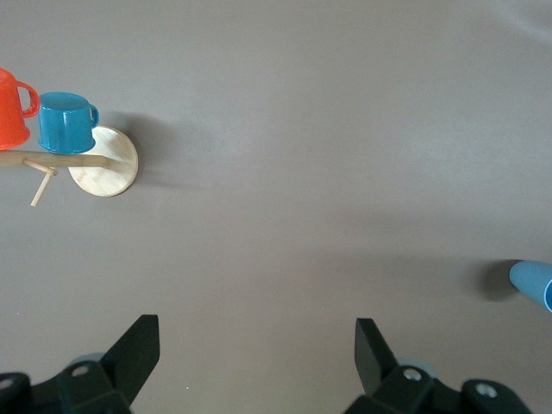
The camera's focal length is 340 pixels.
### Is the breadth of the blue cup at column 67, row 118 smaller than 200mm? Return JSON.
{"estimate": true}

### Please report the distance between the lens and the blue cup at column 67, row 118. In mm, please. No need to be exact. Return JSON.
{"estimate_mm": 467}

